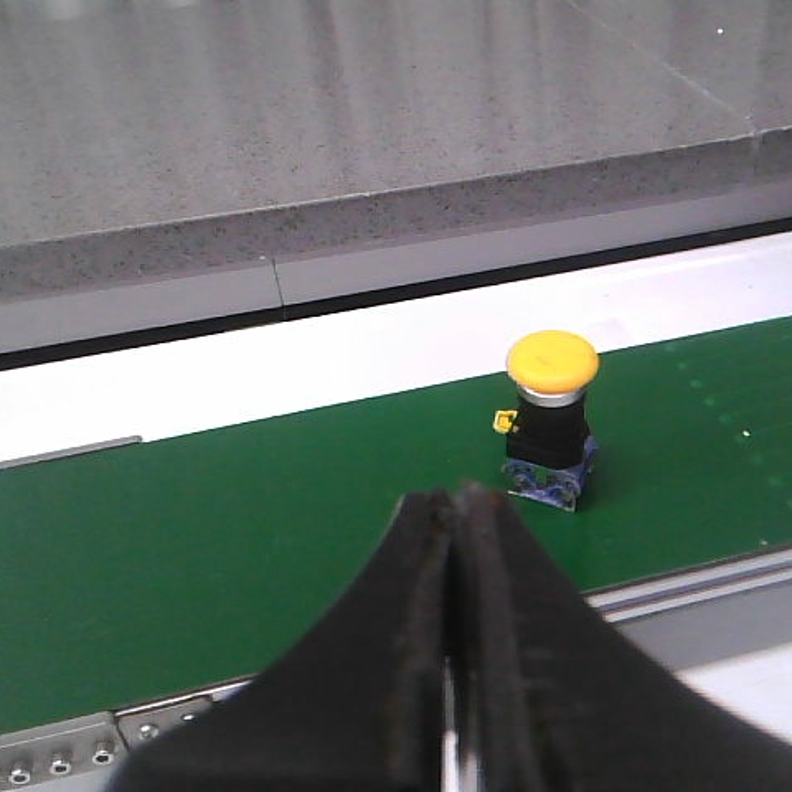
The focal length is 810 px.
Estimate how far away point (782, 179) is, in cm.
65.0
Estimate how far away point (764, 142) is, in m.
0.618
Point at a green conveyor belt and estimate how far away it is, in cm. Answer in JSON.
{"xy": [137, 573], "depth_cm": 34.7}
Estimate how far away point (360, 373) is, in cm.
56.2
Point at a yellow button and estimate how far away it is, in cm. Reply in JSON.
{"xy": [551, 362], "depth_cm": 32.1}
